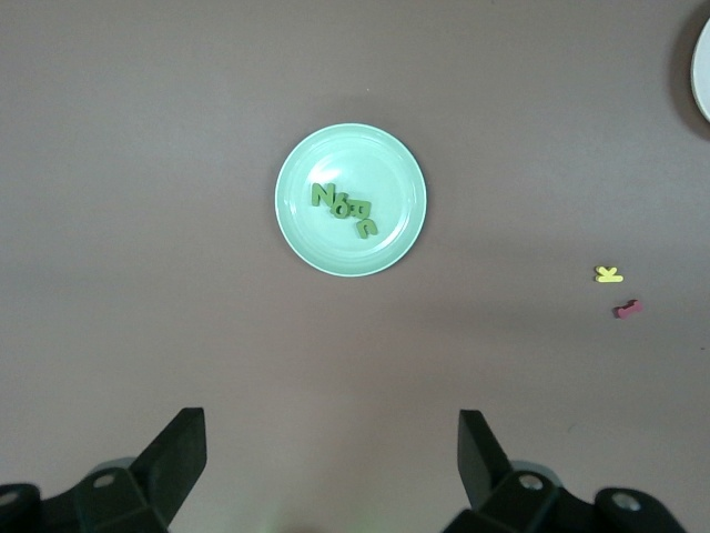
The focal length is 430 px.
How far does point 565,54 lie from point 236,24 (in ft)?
1.393

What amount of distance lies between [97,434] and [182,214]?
382mm

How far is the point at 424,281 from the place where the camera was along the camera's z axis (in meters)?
0.607

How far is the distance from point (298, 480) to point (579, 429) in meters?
0.438

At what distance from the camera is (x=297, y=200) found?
58.3 centimetres

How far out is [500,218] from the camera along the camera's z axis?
1.926 ft

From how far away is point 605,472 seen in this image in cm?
65.5

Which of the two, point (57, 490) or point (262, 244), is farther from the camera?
point (57, 490)

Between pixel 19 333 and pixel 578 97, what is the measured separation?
2.839ft

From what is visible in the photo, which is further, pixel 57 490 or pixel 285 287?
pixel 57 490

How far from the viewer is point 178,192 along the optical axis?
23.45 inches

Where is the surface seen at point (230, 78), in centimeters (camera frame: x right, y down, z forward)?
(-17.0, -25.5, 56.5)

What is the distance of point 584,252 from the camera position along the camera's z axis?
592 mm

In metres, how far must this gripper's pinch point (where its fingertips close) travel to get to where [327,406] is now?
0.508

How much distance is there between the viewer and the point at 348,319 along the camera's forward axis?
622 millimetres

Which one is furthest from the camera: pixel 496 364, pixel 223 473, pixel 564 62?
pixel 223 473

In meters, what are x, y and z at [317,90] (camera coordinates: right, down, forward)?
(-0.054, -0.238, 0.564)

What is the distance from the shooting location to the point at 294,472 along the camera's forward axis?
67.3cm

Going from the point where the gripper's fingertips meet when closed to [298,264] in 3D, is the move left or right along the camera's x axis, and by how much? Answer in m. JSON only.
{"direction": "left", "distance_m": 0.074}

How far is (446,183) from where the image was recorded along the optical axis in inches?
22.87

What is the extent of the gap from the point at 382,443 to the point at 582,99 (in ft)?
1.839

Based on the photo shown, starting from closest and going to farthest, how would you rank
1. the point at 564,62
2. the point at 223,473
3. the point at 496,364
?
the point at 564,62 < the point at 496,364 < the point at 223,473

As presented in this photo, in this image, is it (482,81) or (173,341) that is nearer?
(482,81)

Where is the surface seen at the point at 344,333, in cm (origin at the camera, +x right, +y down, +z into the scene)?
(-2.0, 9.1, 62.7)

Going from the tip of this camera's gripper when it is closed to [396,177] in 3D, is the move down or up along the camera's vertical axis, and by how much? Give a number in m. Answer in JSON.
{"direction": "up", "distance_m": 0.188}

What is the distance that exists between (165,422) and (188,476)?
60.7cm

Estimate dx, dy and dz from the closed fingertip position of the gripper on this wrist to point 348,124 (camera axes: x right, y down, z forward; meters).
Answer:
(-0.002, -0.249, 0.383)
